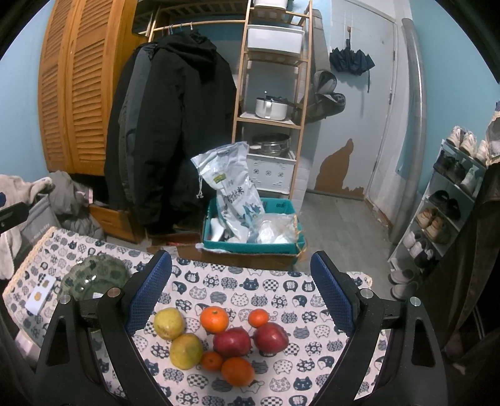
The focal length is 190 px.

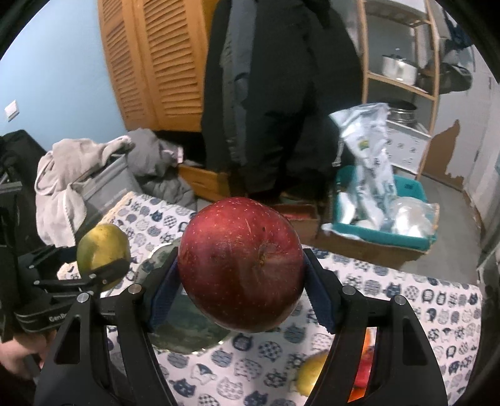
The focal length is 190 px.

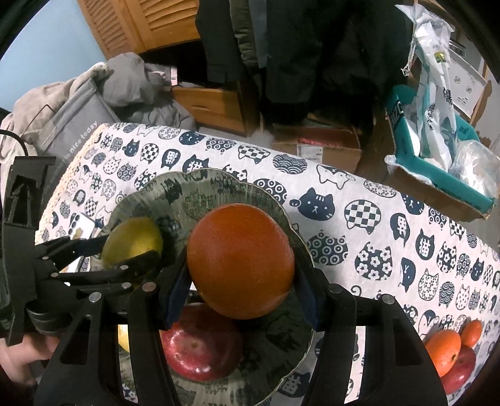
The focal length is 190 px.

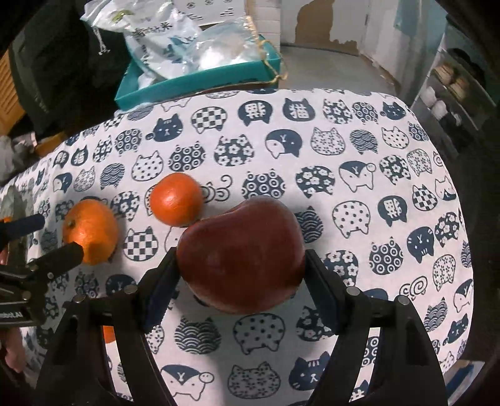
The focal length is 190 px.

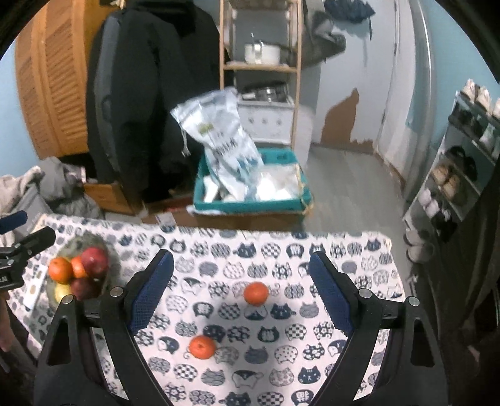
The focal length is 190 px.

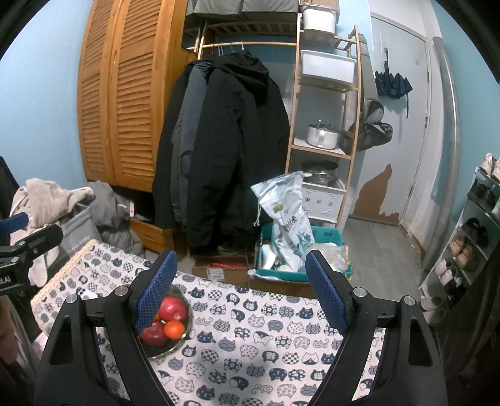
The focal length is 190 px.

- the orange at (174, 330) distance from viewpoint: 0.320 meters
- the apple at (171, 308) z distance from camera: 0.365 meters
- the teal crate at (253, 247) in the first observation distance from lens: 0.622 meters
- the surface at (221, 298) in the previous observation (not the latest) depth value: 0.336 meters
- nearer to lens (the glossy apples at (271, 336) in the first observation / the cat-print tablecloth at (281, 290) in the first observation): The glossy apples
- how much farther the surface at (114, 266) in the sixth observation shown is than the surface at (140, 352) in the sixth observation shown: 0.478 meters
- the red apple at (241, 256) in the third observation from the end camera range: 0.083 meters
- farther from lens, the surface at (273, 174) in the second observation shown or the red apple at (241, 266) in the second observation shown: The surface at (273, 174) in the second observation shown
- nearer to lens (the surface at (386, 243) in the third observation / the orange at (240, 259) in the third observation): The orange at (240, 259) in the third observation
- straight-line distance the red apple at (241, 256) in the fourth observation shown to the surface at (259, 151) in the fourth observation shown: 0.136 meters
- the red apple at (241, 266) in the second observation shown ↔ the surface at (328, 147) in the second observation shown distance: 0.526 meters
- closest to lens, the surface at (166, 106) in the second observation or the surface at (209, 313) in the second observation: The surface at (209, 313) in the second observation
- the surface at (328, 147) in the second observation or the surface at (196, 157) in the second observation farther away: The surface at (196, 157) in the second observation
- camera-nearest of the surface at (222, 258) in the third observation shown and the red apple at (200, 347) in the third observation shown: The surface at (222, 258) in the third observation shown
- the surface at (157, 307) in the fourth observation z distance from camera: 0.072 meters
